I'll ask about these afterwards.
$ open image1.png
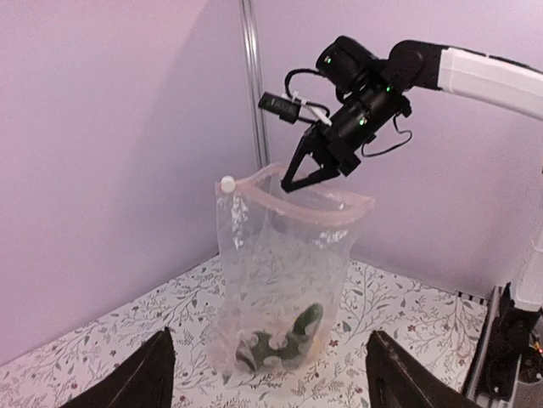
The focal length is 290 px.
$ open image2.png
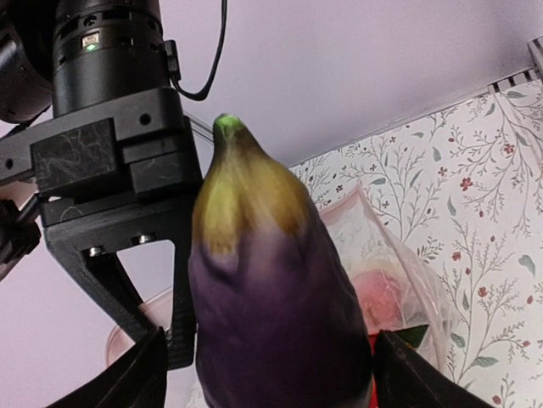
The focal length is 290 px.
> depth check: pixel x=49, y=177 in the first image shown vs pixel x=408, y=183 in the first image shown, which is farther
pixel x=408, y=183 in the first image shown
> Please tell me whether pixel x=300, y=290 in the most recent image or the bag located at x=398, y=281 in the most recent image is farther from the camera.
the bag located at x=398, y=281 in the most recent image
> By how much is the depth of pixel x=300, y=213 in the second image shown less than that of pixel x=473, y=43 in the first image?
34.0 centimeters
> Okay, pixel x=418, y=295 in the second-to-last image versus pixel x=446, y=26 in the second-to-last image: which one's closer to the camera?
pixel x=446, y=26 in the second-to-last image
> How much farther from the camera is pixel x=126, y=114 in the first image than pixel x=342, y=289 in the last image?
50.9 centimeters
